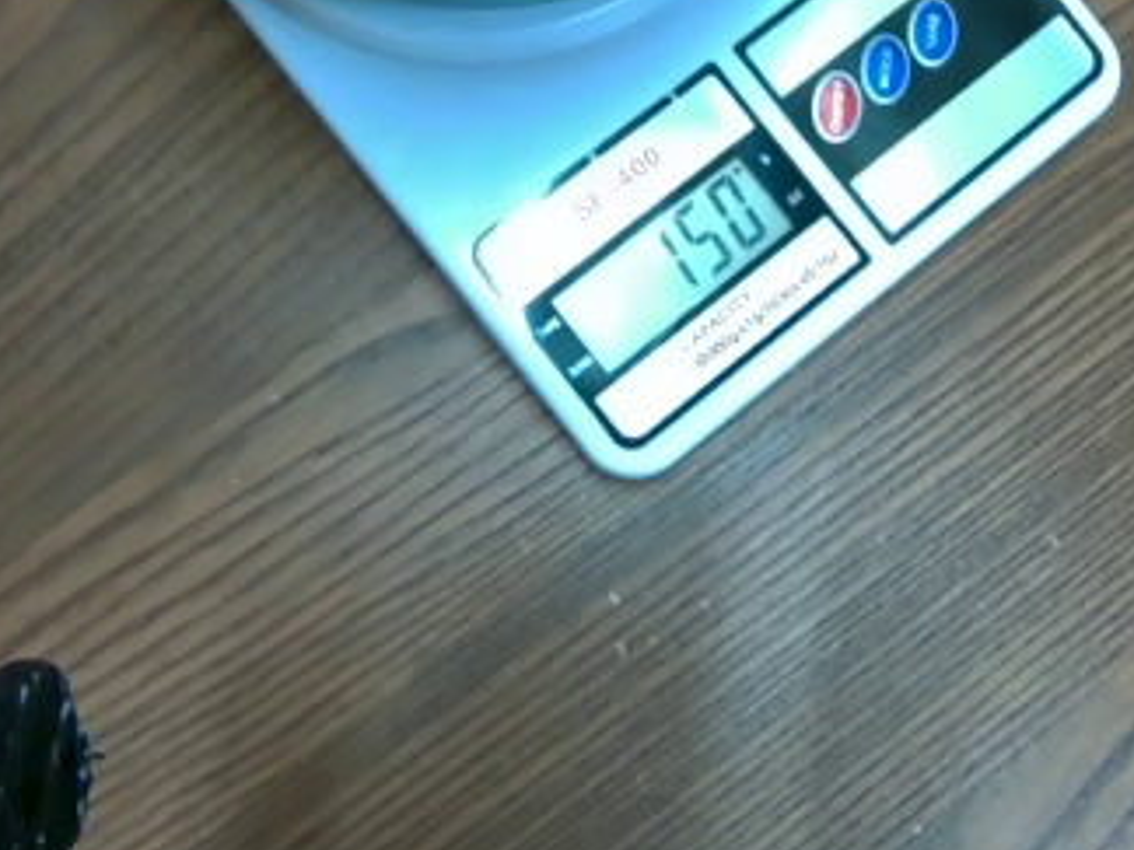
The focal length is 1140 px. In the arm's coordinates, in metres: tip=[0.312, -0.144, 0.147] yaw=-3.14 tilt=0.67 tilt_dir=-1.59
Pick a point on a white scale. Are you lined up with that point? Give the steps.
White scale: at (680, 155)
Where the gripper would land, going straight down: (626, 639)
Error right in the image ≈ 0.010 m
Error up in the image ≈ 0.102 m
Image right, in the arm's axes = (cos(yaw), sin(yaw)) = (cos(-3.14), sin(-3.14)) = (-1.000, -0.002)
Image up, in the arm's axes = (-sin(yaw), cos(yaw)) = (0.002, -1.000)
Move = error right × image right + error up × image up = 0.010 × (-1.000, -0.002) + 0.102 × (0.002, -1.000) = (-0.010, -0.102) m
Target = tip + move = (0.312, -0.144) + (-0.010, -0.102) = (0.302, -0.246) m
Length of the move = √((-0.010)² + (-0.102)²) = 0.102 m
Lined up (within 0.02 m)? 0.102 ≥ 0.02, so no
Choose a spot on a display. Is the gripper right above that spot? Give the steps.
Display: at (680, 257)
Where the gripper would land, going straight down: (626, 639)
Error right in the image ≈ 0.011 m
Error up in the image ≈ 0.080 m
Image right, in the arm's axes = (cos(yaw), sin(yaw)) = (cos(-3.14), sin(-3.14)) = (-1.000, -0.002)
Image up, in the arm's axes = (-sin(yaw), cos(yaw)) = (0.002, -1.000)
Move = error right × image right + error up × image up = 0.011 × (-1.000, -0.002) + 0.080 × (0.002, -1.000) = (-0.011, -0.080) m
Target = tip + move = (0.312, -0.144) + (-0.011, -0.080) = (0.301, -0.224) m
Length of the move = √((-0.011)² + (-0.080)²) = 0.081 m
Lined up (within 0.02 m)? 0.081 ≥ 0.02, so no
